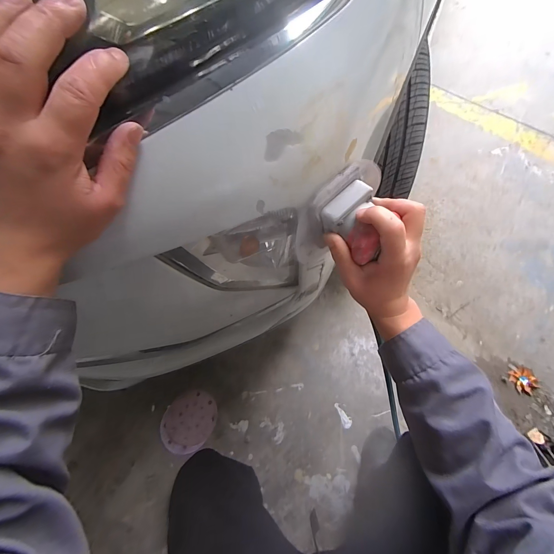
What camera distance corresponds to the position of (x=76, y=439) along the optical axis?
752mm

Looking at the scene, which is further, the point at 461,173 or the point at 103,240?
the point at 461,173

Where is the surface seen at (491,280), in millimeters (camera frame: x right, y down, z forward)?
(802, 13, 1021)

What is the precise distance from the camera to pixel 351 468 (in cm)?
75.3

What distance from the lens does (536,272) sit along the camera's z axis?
3.347 ft

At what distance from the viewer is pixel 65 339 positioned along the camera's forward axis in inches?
9.63

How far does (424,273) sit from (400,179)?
53.0 cm

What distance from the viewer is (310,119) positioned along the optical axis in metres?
0.24

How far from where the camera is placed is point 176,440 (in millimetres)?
792

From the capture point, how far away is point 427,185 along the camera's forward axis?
1354mm

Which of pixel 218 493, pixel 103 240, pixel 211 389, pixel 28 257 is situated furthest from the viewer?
pixel 211 389

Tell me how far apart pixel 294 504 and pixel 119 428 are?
0.54m

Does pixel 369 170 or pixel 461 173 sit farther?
pixel 461 173

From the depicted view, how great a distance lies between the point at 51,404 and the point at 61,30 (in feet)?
0.92

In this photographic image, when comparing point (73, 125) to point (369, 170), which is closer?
point (73, 125)

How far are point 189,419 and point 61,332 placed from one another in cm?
70.8

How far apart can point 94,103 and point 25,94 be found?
0.114 feet

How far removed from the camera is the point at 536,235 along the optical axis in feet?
3.59

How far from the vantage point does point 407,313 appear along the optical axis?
0.32m

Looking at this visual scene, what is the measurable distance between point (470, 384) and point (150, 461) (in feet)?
2.77

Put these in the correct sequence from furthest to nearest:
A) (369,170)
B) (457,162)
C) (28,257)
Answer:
1. (457,162)
2. (369,170)
3. (28,257)

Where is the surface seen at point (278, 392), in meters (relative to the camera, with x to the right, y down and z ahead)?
(0.005, 0.359, 0.848)

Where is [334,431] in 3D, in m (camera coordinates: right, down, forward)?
(0.167, 0.449, 0.794)
